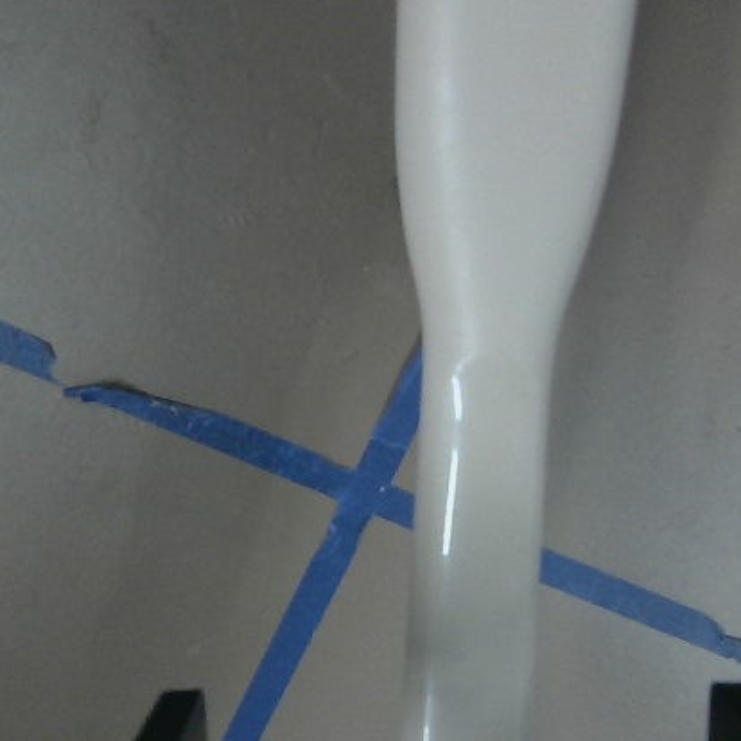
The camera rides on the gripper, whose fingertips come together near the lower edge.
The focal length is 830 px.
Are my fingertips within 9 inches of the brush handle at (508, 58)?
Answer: yes
